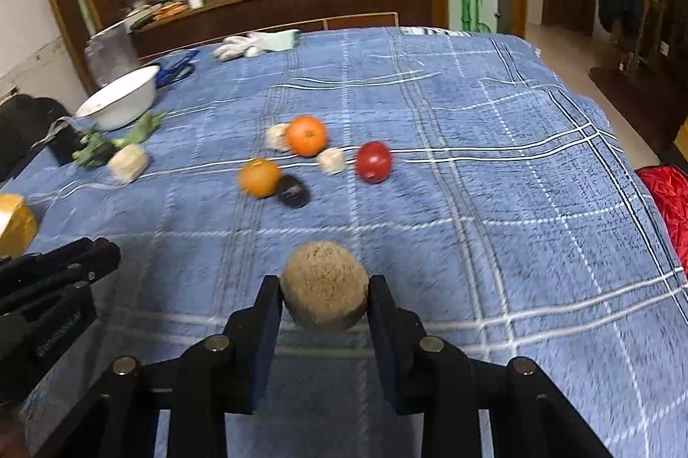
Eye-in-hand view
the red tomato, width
Maybe 2.6 centimeters.
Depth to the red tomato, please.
Around 22.3 centimeters.
